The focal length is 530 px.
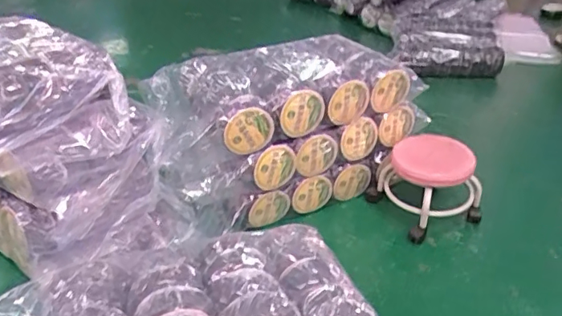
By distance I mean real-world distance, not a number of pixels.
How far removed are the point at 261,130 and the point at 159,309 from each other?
0.621 meters

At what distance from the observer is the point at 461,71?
2601 mm

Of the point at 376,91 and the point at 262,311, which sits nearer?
the point at 262,311

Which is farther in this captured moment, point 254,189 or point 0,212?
point 254,189

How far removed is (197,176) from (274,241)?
16.93 inches

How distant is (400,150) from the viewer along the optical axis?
1.731m

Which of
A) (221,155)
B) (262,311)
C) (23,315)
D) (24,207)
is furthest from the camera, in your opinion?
(221,155)

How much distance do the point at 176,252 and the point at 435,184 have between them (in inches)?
32.44

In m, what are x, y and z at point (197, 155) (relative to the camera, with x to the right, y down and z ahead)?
(-0.256, -0.006, 1.626)

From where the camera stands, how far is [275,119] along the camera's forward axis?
154.2 centimetres

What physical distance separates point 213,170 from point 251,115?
0.276 m

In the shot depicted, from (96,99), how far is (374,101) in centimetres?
83.6

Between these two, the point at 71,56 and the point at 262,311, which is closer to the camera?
the point at 262,311

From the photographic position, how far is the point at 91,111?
1410 millimetres

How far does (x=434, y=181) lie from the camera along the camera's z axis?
161.0 centimetres

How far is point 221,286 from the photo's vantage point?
113.0 cm

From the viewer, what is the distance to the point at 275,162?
5.203 ft

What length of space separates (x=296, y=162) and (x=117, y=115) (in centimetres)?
56.5

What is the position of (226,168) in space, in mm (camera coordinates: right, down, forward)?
(-171, 31, 1638)

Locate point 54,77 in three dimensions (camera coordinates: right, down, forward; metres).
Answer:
(-0.583, -0.207, 1.353)

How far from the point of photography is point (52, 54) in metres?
1.376

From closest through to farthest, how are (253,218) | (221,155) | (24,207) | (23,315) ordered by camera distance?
(23,315)
(24,207)
(221,155)
(253,218)

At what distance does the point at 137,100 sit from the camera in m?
1.568
